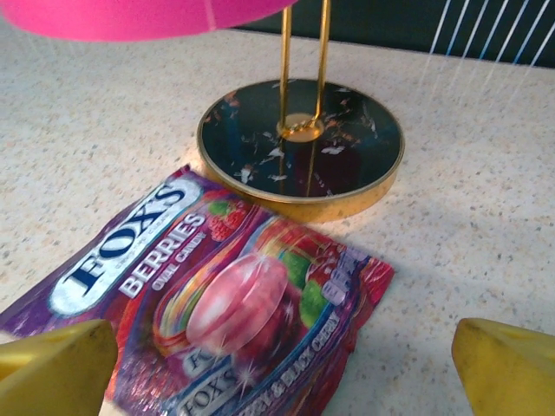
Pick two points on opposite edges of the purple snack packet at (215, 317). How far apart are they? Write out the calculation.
Physical span ≈ 14.8 cm
Edges: (80, 250), (339, 379)
Span in the image = sqrt((339 - 80)^2 + (379 - 250)^2) = 289 px
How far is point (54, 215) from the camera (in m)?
0.224
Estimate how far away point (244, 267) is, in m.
0.160
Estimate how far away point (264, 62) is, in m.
0.371
